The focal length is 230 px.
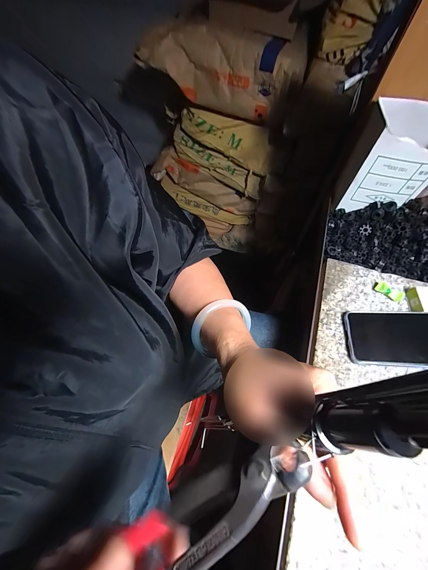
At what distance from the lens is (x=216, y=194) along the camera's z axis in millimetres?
1229

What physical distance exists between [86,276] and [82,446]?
6.83 inches

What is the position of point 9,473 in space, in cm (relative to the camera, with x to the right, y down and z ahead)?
(-15.7, 14.7, 17.0)

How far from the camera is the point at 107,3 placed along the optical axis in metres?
0.988

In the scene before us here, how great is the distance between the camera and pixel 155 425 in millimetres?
327

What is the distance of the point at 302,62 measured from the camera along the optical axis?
0.714m

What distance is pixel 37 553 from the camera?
0.670ft

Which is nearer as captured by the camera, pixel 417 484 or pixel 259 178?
pixel 417 484

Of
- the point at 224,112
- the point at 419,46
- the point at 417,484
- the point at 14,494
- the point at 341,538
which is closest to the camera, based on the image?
the point at 14,494

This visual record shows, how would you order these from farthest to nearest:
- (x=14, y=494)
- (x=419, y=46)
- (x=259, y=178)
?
(x=259, y=178)
(x=419, y=46)
(x=14, y=494)

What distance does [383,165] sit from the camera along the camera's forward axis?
1.220ft

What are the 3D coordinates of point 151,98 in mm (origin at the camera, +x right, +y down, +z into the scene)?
(-292, -868, 1156)

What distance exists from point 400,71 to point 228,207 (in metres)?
0.928

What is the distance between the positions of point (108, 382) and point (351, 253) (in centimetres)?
41.8

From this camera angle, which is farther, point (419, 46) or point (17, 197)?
point (419, 46)

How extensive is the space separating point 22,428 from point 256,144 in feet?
3.378

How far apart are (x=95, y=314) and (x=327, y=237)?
40.6cm

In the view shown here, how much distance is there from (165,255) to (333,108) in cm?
78.4

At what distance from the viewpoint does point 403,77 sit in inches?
14.68

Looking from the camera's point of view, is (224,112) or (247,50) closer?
(247,50)

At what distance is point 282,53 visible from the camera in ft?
2.258

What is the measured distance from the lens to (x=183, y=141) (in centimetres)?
108.5

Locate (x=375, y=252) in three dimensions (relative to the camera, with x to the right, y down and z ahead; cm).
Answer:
(28.6, -5.3, 40.0)
